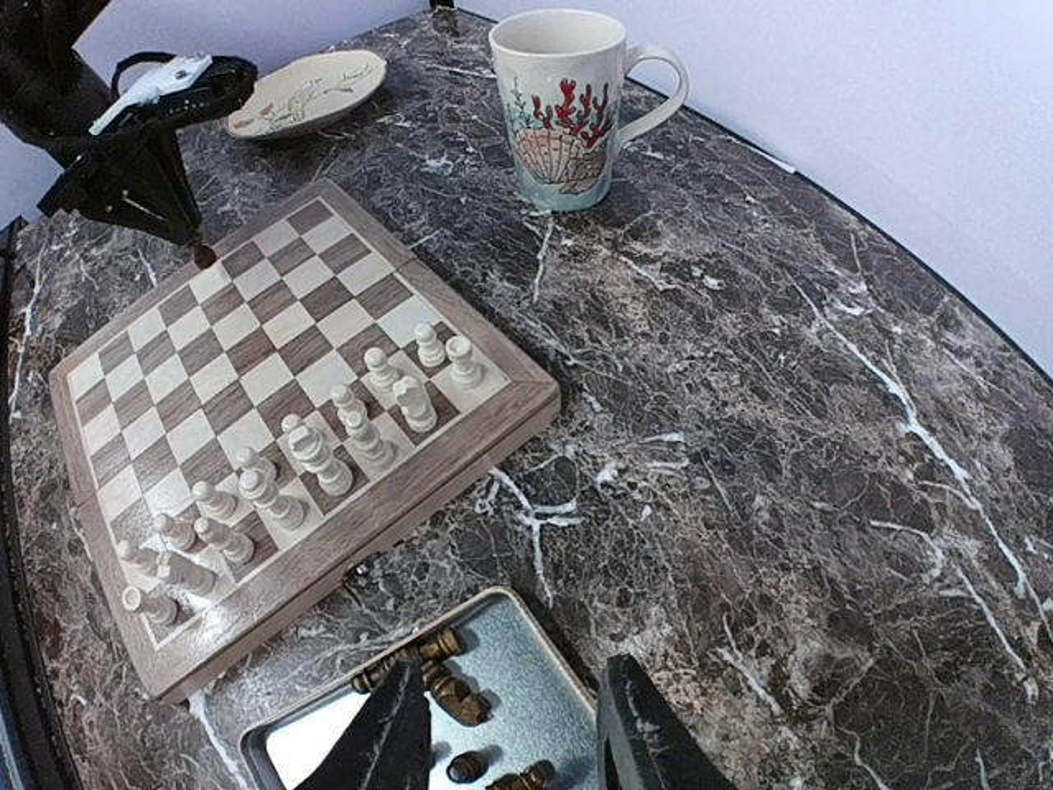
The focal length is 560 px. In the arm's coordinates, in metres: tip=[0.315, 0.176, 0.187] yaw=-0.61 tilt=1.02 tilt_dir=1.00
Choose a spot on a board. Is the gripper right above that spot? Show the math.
Board: at (239, 344)
Going straight down, the gripper lands at: (536, 706)
Gap right in the image ≈ -0.191 m
Gap up in the image ≈ 0.209 m
Image right, in the arm's axes = (cos(yaw), sin(yaw)) = (cos(-0.61), sin(-0.61)) = (0.820, -0.573)
Image up, in the arm's axes = (-sin(yaw), cos(yaw)) = (0.573, 0.820)
Move = gap right × image right + gap up × image up = -0.191 × (0.820, -0.573) + 0.209 × (0.573, 0.820) = (-0.037, 0.281) m
New position = tip + move = (0.315, 0.176) + (-0.037, 0.281) = (0.278, 0.457) m
Length of the move = √((-0.037)² + 0.281²) = 0.283 m
Lined up (within 0.02 m)? 0.283 ≥ 0.02, so no
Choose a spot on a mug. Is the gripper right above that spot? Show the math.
Mug: at (565, 61)
Going straight down, the gripper lands at: (536, 706)
Gap right in the image ≈ 0.030 m
Gap up in the image ≈ 0.330 m
Image right, in the arm's axes = (cos(yaw), sin(yaw)) = (cos(-0.61), sin(-0.61)) = (0.820, -0.573)
Image up, in the arm's axes = (-sin(yaw), cos(yaw)) = (0.573, 0.820)
Move = gap right × image right + gap up × image up = 0.030 × (0.820, -0.573) + 0.330 × (0.573, 0.820) = (0.214, 0.253) m
New position = tip + move = (0.315, 0.176) + (0.214, 0.253) = (0.529, 0.429) m
Length of the move = √(0.214² + 0.253²) = 0.331 m
Lined up (within 0.02 m)? 0.331 ≥ 0.02, so no
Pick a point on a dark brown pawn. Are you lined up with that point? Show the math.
Dark brown pawn: at (466, 766)
Going straight down, the gripper lands at: (536, 706)
Gap right in the image ≈ -0.032 m
Gap up in the image ≈ -0.029 m
Image right, in the arm's axes = (cos(yaw), sin(yaw)) = (cos(-0.61), sin(-0.61)) = (0.820, -0.573)
Image up, in the arm's axes = (-sin(yaw), cos(yaw)) = (0.573, 0.820)
Move = gap right × image right + gap up × image up = -0.032 × (0.820, -0.573) + (-0.029) × (0.573, 0.820) = (-0.043, -0.005) m
New position = tip + move = (0.315, 0.176) + (-0.043, -0.005) = (0.272, 0.171) m
Length of the move = √((-0.043)² + (-0.005)²) = 0.043 m
Lined up (within 0.02 m)? 0.043 ≥ 0.02, so no
